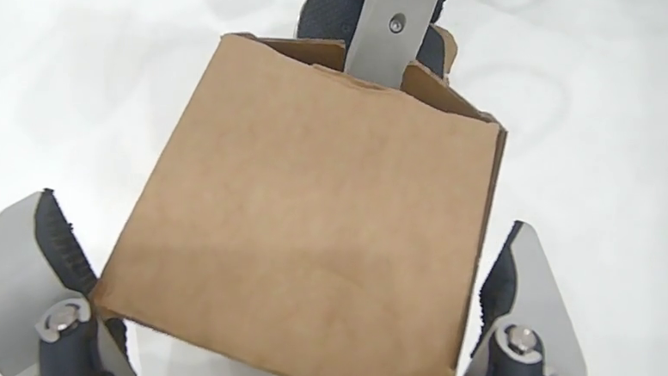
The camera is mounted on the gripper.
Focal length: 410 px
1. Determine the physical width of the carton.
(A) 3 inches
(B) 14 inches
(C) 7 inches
(A)
